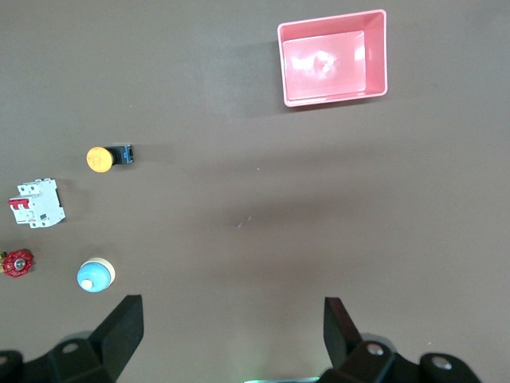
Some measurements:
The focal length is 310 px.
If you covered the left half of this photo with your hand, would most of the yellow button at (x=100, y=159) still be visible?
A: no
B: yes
A

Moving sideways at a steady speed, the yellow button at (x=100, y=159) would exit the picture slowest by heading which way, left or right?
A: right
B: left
A

